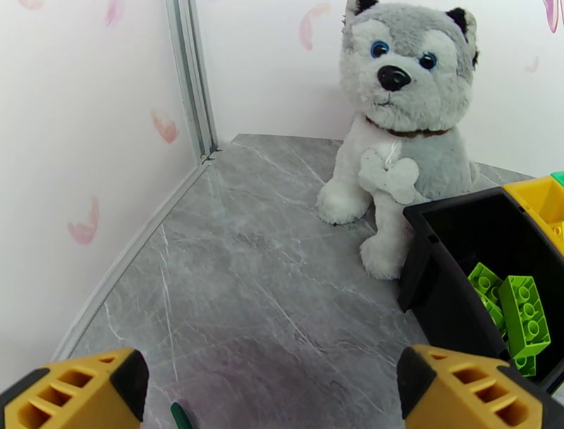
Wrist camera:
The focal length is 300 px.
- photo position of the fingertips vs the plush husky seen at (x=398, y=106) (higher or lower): Lower
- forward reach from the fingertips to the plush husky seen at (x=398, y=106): 12.1 cm
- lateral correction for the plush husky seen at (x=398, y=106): Right 7.7 cm
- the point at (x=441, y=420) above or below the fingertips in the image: Below
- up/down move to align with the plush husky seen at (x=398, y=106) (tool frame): Up 7.3 cm
